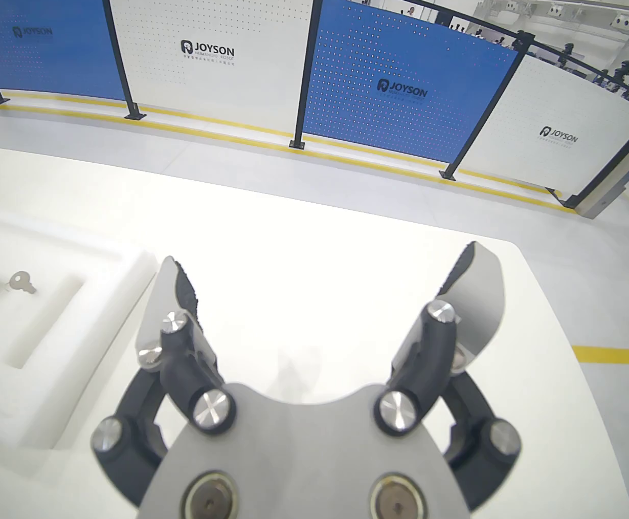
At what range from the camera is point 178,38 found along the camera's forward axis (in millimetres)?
1498

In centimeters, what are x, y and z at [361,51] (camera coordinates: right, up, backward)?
(32.1, 140.2, -152.7)

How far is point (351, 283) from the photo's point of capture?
0.347 metres

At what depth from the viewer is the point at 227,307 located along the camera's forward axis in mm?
294

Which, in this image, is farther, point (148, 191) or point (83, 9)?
point (83, 9)

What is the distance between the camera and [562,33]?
5.904 ft

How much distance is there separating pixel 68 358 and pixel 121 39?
239.8 cm

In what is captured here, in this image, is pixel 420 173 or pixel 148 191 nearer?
pixel 148 191

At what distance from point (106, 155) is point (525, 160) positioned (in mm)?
3356

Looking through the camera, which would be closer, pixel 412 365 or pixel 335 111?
pixel 412 365

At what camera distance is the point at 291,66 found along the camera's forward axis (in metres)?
1.620

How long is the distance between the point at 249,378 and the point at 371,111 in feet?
6.788

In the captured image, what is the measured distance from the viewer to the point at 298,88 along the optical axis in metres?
1.731

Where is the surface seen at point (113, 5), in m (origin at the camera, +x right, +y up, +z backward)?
(-1.355, 1.699, -1.336)

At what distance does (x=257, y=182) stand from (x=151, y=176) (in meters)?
1.283

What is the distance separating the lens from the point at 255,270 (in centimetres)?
33.5

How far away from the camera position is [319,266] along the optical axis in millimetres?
357
